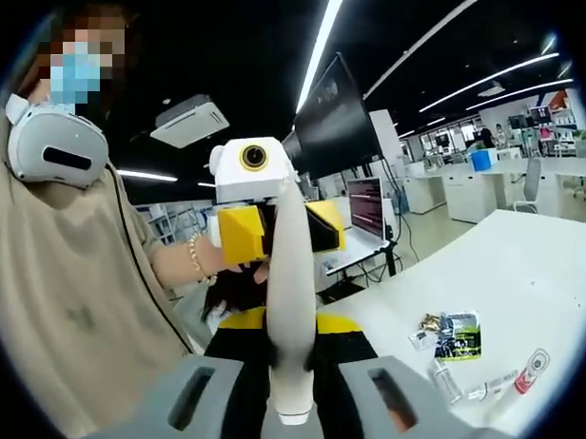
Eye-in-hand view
Prompt: Camera distance of the surface at (268, 57)? Roughly is fine.
Response: Approximately 6 feet.

Prompt: Camera distance of the surface at (195, 300)? Roughly is fine.
Response: Approximately 2 feet.

Prompt: Camera distance of the surface at (303, 93)? Roughly is fine.
Response: Approximately 8 feet.

Prompt: Camera distance of the surface at (391, 263)? Roughly is fine.
Response: Approximately 3 feet.

Prompt: Camera distance of the surface at (421, 238)? Roughly is fine.
Response: Approximately 8 feet.

Prompt: Camera distance of the surface at (190, 136)? Roughly is fine.
Response: Approximately 8 feet.

